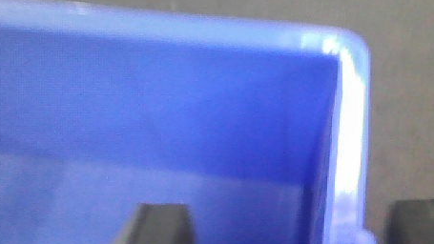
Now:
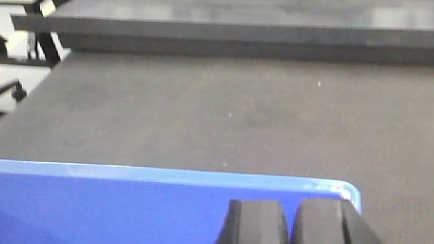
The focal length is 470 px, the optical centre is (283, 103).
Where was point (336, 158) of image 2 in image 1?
[323, 0]
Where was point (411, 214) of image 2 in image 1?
[418, 77]
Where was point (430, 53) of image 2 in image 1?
out of view
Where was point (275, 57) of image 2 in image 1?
out of view
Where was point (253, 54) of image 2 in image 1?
out of view
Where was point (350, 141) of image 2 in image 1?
out of view
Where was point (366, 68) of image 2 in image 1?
out of view
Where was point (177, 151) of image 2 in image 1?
out of view
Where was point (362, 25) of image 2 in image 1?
out of view
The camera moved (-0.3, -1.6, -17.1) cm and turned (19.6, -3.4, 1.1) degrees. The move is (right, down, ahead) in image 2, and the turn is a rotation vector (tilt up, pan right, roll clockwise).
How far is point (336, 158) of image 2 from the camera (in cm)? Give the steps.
In image 1: (323, 0)
Lens distortion: small
With the camera's turn undone = (323, 0) rotated by (-19.6, 3.4, -1.1) degrees = (350, 162)
Disparity in x = 350 − 336 = 14 px
Pixels from centre = 350 − 283 = 67 px
Depth = (focal length × move right − pixels from centre × move ahead) / disparity = (470 × (-0.3) − 67 × (-17.1)) / 14 = (-141 − (-1145.7)) / 14 = 1004.7 / 14 = 71.8 cm
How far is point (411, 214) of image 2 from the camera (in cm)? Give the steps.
In image 1: (418, 77)
Lens distortion: small
With the camera's turn undone = (418, 77) rotated by (-19.6, 3.4, -1.1) degrees = (456, 240)
Disparity in x = 456 − 411 = 45 px
Pixels from centre = 456 − 283 = 173 px
Depth = (focal length × move right − pixels from centre × move ahead) / disparity = (470 × (-0.3) − 173 × (-17.1)) / 45 = (-141 − (-2958.3)) / 45 = 2817.3 / 45 = 62.6 cm
